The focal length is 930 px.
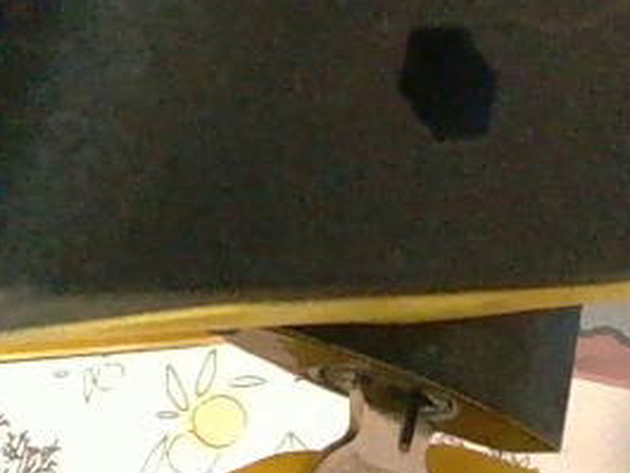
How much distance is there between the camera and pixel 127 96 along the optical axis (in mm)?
35

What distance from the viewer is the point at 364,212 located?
3.9 centimetres

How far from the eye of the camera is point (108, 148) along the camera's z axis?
0.04m

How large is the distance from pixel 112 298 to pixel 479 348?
4.1 cm

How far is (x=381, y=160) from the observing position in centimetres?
4.0

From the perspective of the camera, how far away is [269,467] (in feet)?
0.29

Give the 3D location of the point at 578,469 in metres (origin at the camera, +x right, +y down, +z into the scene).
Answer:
(0.048, 0.042, 0.170)

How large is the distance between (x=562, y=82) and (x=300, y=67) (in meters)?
0.02

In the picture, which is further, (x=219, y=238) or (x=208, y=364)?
(x=208, y=364)

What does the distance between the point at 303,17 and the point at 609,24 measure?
0.066ft

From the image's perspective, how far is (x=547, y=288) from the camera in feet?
0.15

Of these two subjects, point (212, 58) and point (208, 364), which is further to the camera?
point (208, 364)

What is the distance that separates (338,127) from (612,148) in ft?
0.06

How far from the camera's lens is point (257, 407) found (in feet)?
0.59

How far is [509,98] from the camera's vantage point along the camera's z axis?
0.04 meters

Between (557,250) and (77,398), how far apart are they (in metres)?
0.15

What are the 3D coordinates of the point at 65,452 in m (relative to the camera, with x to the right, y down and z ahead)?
(-0.046, 0.040, 0.179)

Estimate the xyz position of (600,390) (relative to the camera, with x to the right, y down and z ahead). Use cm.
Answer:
(5.4, 2.9, 17.8)

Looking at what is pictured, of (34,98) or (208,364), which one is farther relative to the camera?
(208,364)

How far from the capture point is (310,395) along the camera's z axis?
0.18 metres

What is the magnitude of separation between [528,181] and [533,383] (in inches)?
1.35
